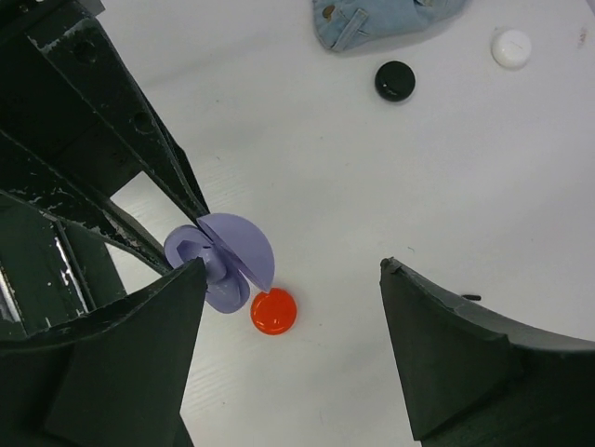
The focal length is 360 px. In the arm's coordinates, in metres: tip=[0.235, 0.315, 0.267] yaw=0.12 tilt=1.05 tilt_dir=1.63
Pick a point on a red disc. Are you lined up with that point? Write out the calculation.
Red disc: pixel (273, 312)
Going straight down, the gripper lands at: (266, 276)
Gap right in the image ≈ 0.008 m
Gap up in the image ≈ -0.037 m
Image right, in the arm's axes = (cos(yaw), sin(yaw)) = (cos(0.12), sin(0.12)) = (0.993, 0.120)
Image up, in the arm's axes = (-sin(yaw), cos(yaw)) = (-0.120, 0.993)
Move = gap right · image right + gap up · image up = 0.008 · (0.993, 0.120) + (-0.037) · (-0.120, 0.993) = (0.012, -0.036) m
Goal = tip + move = (0.235, 0.315) + (0.012, -0.036) = (0.247, 0.279) m
Distance to move = √(0.012² + (-0.036)²) = 0.038 m
Lined up (within 0.02 m)? 0.038 ≥ 0.02, so no
